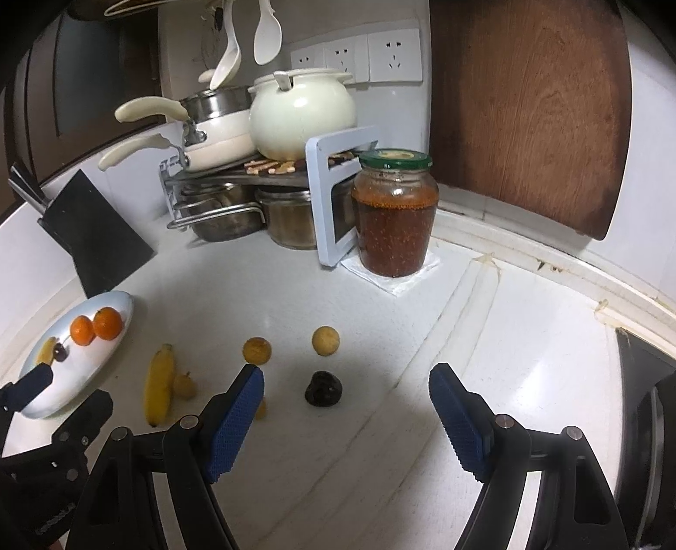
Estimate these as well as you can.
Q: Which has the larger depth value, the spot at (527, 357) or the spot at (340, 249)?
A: The spot at (340, 249) is deeper.
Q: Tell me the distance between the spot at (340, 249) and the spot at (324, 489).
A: 27.3 cm
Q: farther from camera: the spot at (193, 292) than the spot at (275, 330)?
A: Yes
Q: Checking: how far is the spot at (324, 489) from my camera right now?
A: It's about 14.5 cm away.
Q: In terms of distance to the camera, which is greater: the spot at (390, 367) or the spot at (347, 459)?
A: The spot at (390, 367) lies farther out.
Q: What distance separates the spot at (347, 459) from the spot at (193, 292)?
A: Close to 30.0 cm.
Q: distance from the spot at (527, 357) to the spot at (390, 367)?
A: They're about 14.7 cm apart.
